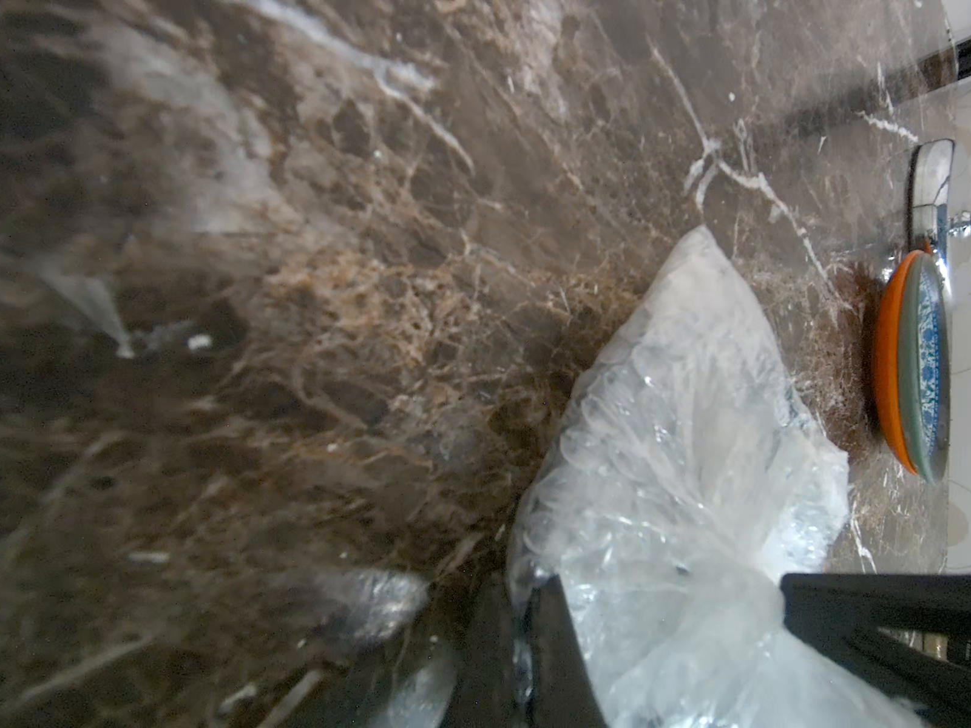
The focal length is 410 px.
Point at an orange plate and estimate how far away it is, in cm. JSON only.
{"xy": [894, 292], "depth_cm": 26.3}
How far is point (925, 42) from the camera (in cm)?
37.5
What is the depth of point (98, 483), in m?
0.061
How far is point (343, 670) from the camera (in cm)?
8.1
